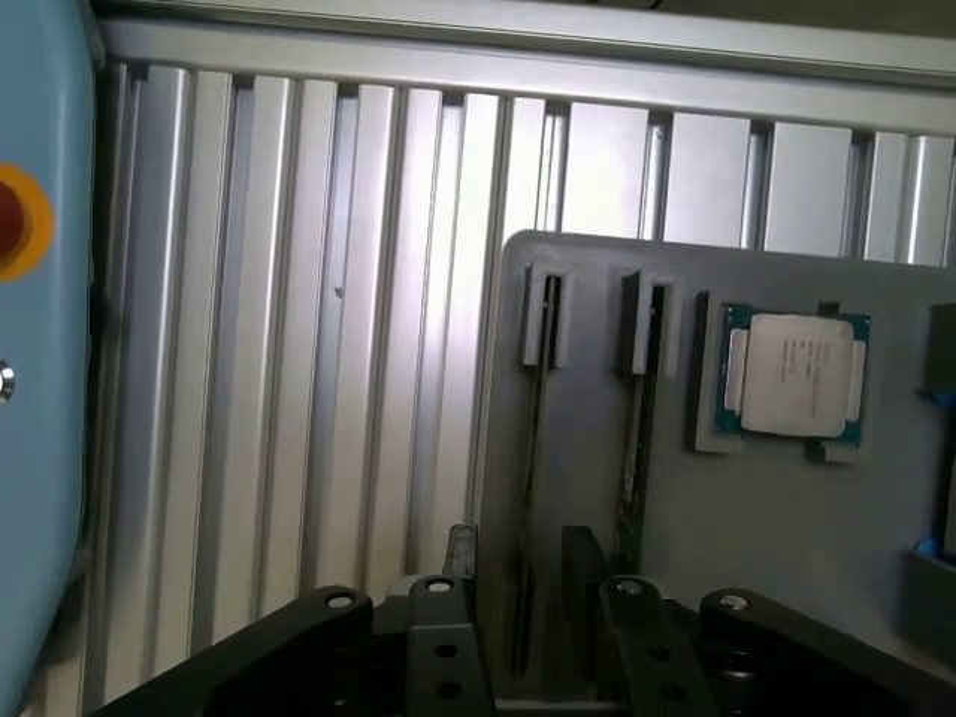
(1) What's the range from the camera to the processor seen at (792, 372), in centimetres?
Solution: 20.6
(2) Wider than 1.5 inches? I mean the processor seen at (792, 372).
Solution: Yep.
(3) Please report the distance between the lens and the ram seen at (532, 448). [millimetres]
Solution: 217
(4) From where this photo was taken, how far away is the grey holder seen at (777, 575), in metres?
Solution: 0.220
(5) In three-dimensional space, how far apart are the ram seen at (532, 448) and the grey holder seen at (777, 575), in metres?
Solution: 0.105
